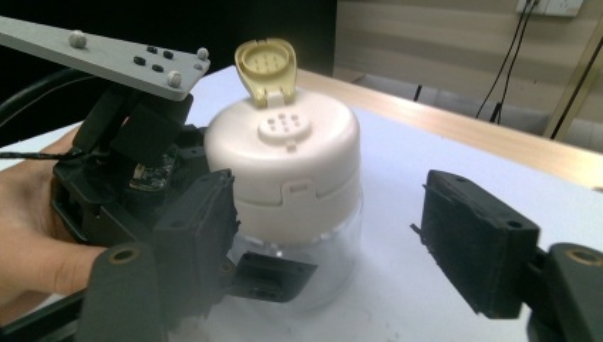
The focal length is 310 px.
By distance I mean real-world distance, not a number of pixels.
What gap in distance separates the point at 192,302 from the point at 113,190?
0.286 feet

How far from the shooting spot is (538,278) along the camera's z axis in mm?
63

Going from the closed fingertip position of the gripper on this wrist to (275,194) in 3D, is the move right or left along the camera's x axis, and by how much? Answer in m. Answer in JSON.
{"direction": "left", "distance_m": 0.020}

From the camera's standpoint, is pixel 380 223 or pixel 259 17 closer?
pixel 380 223

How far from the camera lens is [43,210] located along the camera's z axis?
14.2cm

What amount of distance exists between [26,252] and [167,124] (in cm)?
7.3

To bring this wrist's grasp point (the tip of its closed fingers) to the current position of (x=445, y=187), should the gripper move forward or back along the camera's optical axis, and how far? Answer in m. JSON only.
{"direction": "back", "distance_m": 0.026}

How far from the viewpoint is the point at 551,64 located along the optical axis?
1.106 metres

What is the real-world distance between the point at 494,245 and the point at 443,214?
0.020 metres

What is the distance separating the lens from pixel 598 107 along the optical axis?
109.6cm

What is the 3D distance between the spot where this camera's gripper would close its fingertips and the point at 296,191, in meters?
0.024

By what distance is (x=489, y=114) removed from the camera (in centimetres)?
157.6

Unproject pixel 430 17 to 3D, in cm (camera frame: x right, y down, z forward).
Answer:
(53.5, -63.1, 127.1)

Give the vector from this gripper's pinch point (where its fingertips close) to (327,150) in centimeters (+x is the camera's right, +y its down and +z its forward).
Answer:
(0.3, -1.5, 2.1)

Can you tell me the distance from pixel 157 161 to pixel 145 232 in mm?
32

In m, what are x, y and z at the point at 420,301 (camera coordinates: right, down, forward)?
(0.075, 0.082, 0.193)

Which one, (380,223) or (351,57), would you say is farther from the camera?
(351,57)

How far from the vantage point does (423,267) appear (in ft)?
0.696

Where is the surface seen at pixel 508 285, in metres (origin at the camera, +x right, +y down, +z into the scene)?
(0.047, 0.026, 0.069)

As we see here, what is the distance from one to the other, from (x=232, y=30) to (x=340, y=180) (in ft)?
2.935

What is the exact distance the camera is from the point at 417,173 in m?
0.291

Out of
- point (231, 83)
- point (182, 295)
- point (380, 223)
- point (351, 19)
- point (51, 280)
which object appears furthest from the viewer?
point (351, 19)

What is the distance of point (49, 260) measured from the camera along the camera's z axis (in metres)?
0.118

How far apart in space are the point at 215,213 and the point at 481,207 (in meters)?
0.067

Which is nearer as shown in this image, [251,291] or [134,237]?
[134,237]

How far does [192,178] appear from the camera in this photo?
0.191 meters

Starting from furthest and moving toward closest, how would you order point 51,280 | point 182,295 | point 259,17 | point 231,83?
point 259,17
point 231,83
point 51,280
point 182,295
